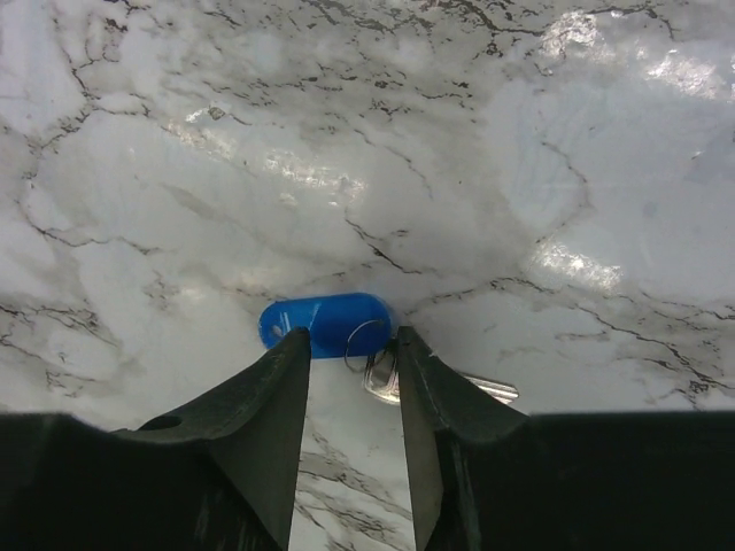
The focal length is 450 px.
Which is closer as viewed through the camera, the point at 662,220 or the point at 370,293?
the point at 662,220

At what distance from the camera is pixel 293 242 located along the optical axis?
0.149 meters

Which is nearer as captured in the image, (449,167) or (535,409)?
(449,167)

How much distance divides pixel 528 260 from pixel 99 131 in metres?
0.143

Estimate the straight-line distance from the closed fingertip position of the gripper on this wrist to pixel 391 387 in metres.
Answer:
0.029

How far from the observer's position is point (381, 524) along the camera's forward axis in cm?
20.0

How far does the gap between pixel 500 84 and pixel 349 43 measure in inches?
1.62

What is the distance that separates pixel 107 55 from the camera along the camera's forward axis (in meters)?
0.135

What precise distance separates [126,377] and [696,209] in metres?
0.216

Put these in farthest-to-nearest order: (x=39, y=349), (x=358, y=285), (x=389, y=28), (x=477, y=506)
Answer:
(x=39, y=349), (x=358, y=285), (x=389, y=28), (x=477, y=506)

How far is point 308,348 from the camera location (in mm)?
136

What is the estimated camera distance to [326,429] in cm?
18.2

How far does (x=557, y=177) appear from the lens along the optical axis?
12.2 centimetres

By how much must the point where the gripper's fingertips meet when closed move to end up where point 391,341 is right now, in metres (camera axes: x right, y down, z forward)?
(0.013, 0.002, 0.007)

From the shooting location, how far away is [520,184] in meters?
0.125

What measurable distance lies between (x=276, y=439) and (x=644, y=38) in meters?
0.123

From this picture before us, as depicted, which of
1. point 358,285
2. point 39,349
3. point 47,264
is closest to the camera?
point 358,285

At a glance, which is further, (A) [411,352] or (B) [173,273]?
(B) [173,273]

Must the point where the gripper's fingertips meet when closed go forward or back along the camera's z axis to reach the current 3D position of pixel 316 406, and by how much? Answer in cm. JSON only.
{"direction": "forward", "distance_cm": 2.9}

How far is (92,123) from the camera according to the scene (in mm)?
146

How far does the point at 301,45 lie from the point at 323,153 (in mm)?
29

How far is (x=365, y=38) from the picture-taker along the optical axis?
118 mm

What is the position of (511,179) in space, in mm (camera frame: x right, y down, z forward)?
(39, -27, 125)

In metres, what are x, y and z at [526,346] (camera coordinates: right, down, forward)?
(0.051, 0.022, 0.146)

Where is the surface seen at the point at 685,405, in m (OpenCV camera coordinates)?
(0.101, 0.041, 0.143)

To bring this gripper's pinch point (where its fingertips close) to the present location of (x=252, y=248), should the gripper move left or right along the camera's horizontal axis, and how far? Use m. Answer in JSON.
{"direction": "left", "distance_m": 0.034}

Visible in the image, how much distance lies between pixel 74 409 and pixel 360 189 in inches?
7.17
